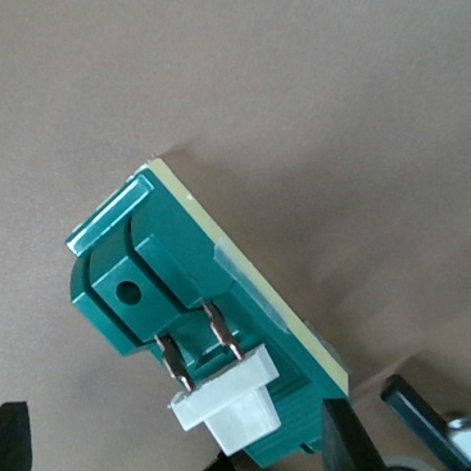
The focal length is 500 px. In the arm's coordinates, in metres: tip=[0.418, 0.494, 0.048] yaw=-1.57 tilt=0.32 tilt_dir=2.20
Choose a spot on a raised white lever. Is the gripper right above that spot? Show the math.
Raised white lever: at (226, 413)
Spot straight below the gripper: (179, 403)
Gap right in the picture ≈ 0.016 m
Gap up in the picture ≈ -0.002 m
Picture right, in the arm's axes = (cos(yaw), sin(yaw)) = (cos(-1.57), sin(-1.57)) = (0.001, -1.000)
Picture up, in the arm's axes = (-sin(yaw), cos(yaw)) = (1.000, 0.001)
Move = gap right × picture right + gap up × picture up = 0.016 × (0.001, -1.000) + (-0.002) × (1.000, 0.001) = (-0.002, -0.016) m
New position = tip + move = (0.418, 0.494) + (-0.002, -0.016) = (0.416, 0.478) m
Distance to move = √((-0.002)² + (-0.016)²) = 0.016 m
Lined up (within 0.02 m)? 0.016 < 0.02, so yes
